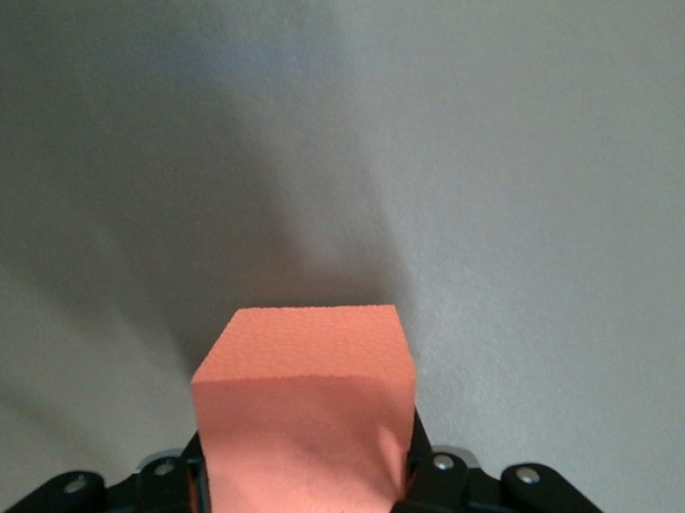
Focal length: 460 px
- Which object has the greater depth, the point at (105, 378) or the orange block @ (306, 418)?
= point at (105, 378)
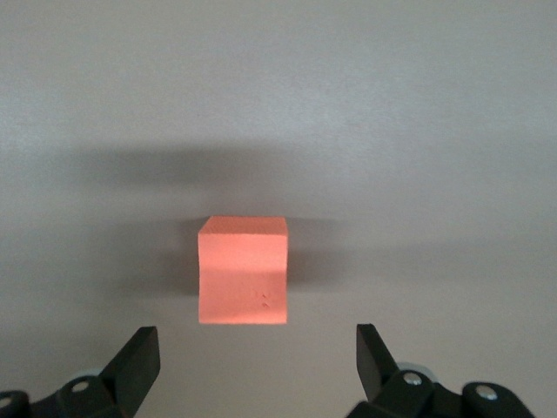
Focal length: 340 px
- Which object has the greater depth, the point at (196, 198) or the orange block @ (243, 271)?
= point at (196, 198)
